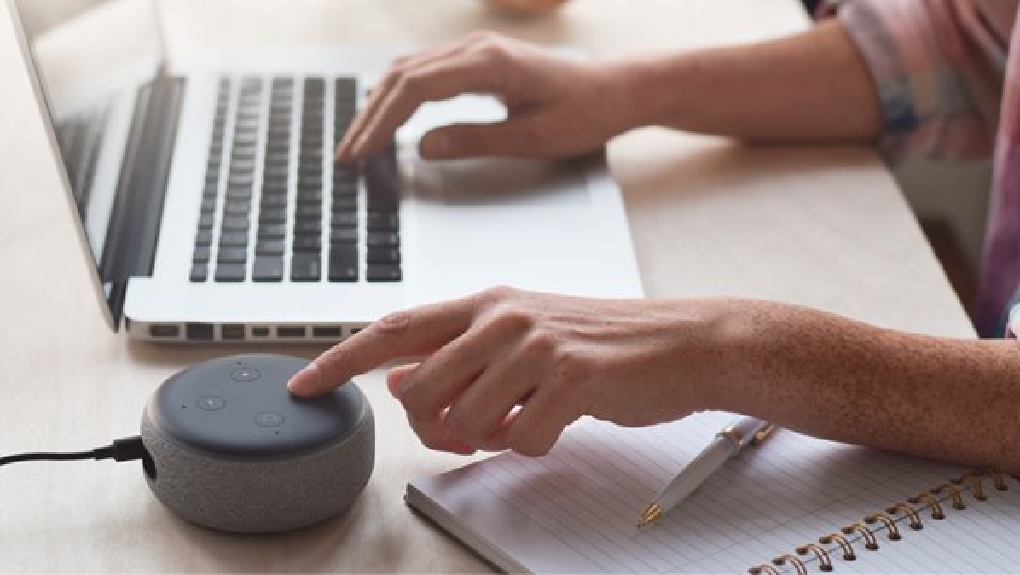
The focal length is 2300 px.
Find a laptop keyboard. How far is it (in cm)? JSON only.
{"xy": [294, 190], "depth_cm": 163.0}
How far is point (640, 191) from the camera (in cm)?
172.1
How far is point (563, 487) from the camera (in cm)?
135.6
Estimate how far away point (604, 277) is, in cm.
155.2
